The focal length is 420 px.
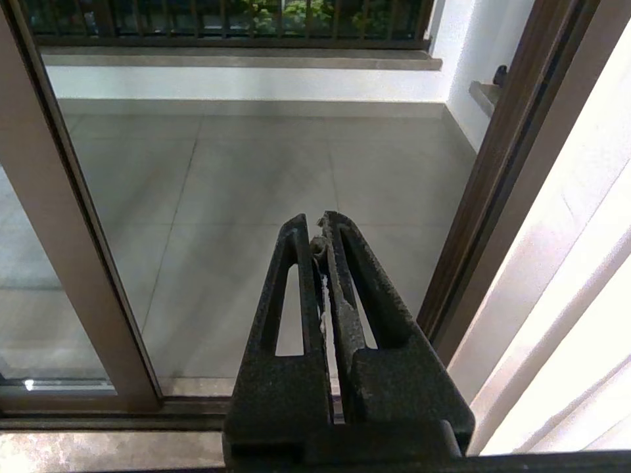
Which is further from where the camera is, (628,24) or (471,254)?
(471,254)

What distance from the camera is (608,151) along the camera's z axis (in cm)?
46.5

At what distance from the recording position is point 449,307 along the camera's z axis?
82.1cm

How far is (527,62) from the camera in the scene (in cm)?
51.0

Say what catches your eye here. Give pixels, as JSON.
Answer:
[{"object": "floor tiles", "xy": [255, 171]}]

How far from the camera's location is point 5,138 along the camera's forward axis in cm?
48.8

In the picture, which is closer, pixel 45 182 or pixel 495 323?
pixel 45 182

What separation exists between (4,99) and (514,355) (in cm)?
80.1

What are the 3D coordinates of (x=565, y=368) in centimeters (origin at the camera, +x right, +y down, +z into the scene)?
(34.9, 18.6, 61.4)

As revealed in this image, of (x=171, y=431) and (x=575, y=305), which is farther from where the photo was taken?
(x=171, y=431)

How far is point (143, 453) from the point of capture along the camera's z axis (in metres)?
0.916

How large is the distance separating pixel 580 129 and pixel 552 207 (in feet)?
0.351

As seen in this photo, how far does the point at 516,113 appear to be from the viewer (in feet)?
1.798

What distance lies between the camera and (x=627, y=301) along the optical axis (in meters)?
0.500

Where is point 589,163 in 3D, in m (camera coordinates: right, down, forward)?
(0.303, -0.081, 0.489)

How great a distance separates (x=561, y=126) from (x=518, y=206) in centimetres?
12.5

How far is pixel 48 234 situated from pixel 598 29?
0.720 m

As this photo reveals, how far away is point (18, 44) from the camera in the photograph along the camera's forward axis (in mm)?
420
